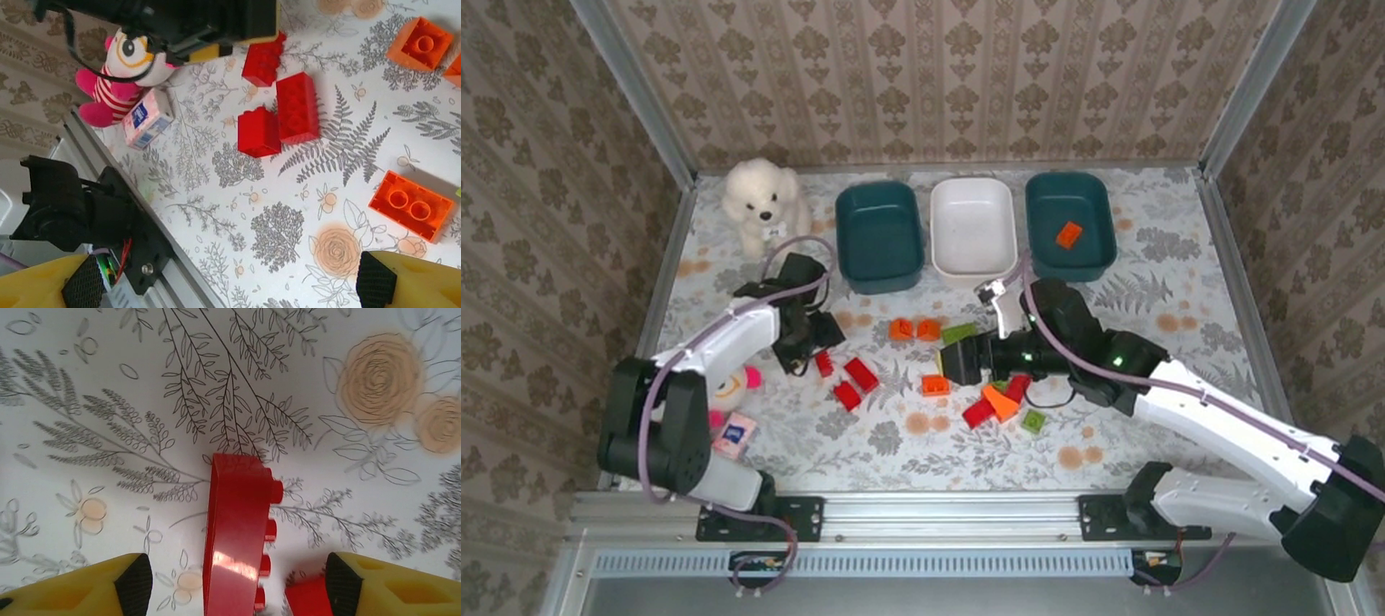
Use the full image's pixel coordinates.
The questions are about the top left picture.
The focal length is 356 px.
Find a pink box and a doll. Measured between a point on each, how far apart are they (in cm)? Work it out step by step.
Pink box: pixel (149, 116), depth ≈ 47.1 cm
Doll: pixel (128, 66), depth ≈ 46.3 cm
Gap in the image plane ≈ 7.0 cm
Depth gap = 47.1 - 46.3 = 0.8 cm
Distance = √(gap in the image plane² + depth gap²) = √(7.0² + 0.8²) = 7.0 cm
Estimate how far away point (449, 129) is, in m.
0.265
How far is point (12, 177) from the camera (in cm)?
34.8
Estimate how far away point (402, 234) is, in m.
0.265
